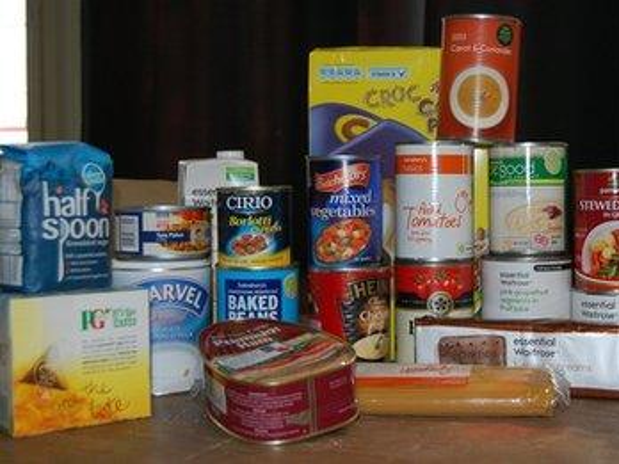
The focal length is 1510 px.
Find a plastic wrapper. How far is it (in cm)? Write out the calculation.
Pixel: (458, 390)
Endpoints: (356, 388), (568, 393)
Apparent span = √((568 - 356)² + (393 - 388)²) = 212 px
Real span ≈ 16.3 cm
Distance from the camera = focal length · real span / apparent span = 1510 · 16.3 / 212 = 116.1 cm
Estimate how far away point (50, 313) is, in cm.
111.6
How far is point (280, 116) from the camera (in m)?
1.766
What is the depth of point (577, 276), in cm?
124.8
